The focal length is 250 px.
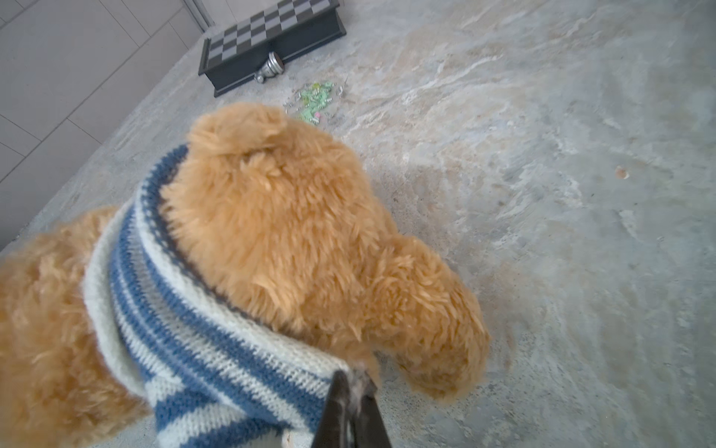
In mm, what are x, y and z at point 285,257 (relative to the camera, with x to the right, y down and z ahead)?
(-21, 6, 91)

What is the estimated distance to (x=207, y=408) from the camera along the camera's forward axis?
0.085 metres

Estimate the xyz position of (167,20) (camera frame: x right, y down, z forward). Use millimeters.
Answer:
(-416, -487, 595)

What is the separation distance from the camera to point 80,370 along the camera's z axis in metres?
0.105

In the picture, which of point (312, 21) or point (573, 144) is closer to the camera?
point (573, 144)

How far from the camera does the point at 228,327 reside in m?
0.085

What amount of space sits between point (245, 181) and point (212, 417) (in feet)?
0.247

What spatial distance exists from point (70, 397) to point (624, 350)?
0.287 metres

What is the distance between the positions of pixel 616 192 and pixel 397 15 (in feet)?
1.233

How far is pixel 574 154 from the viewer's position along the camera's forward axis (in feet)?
0.700

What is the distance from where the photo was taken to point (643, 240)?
0.173 m

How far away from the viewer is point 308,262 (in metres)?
0.093

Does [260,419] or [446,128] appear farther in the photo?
[446,128]

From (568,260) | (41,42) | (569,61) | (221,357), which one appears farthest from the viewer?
(41,42)

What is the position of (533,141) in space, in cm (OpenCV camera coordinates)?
(17.3, -8.5, 22.9)

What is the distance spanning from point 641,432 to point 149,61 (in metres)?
0.900

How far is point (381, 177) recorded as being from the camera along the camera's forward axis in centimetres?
26.1

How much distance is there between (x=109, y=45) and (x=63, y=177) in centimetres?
27.2

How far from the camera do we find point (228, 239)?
0.293 ft

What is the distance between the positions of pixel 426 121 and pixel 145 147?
465 millimetres

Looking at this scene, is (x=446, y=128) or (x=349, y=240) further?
(x=446, y=128)

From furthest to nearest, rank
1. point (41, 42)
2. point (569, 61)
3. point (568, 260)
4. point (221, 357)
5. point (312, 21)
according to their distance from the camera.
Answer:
point (41, 42) → point (312, 21) → point (569, 61) → point (568, 260) → point (221, 357)

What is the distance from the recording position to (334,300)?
97 millimetres
